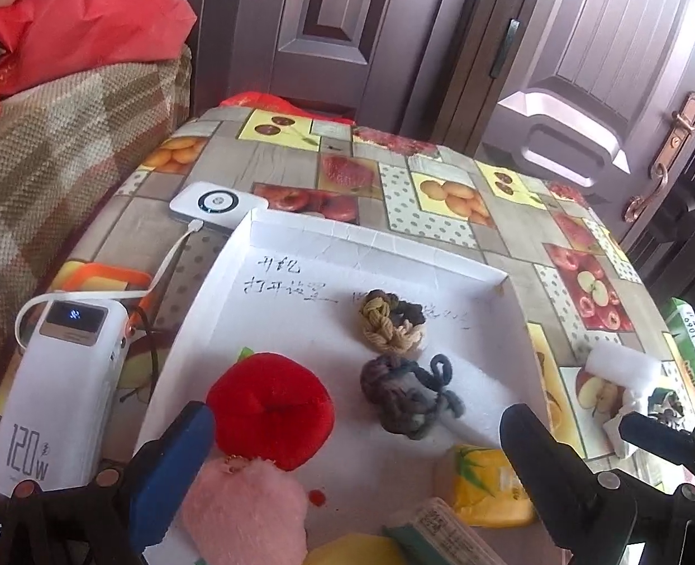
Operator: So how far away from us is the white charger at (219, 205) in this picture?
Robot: 0.321m
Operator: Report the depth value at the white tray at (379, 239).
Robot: 0.302m
